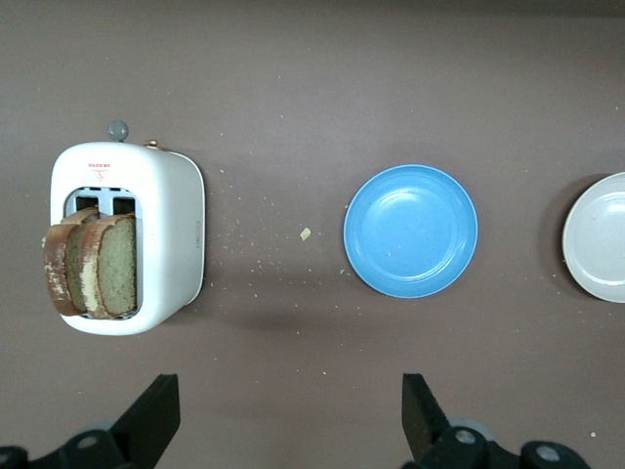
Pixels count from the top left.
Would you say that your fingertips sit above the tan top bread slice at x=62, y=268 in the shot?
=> no
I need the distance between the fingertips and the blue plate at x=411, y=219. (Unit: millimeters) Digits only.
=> 446
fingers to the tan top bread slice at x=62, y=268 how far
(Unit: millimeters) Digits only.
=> 308
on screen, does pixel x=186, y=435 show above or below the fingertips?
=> below
